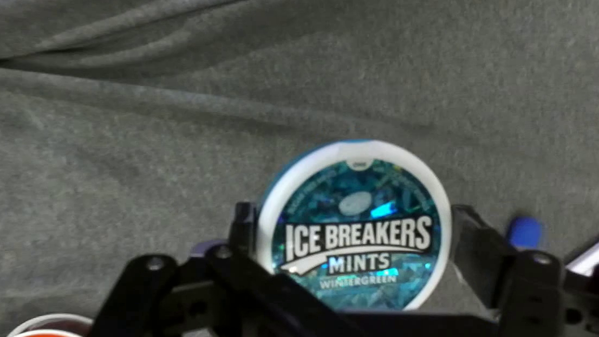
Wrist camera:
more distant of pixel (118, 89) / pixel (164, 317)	pixel (118, 89)
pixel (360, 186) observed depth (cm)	15.1
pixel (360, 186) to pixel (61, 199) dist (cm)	23.4
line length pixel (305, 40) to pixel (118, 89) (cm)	13.3
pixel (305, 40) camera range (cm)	28.5
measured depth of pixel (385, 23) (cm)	29.2
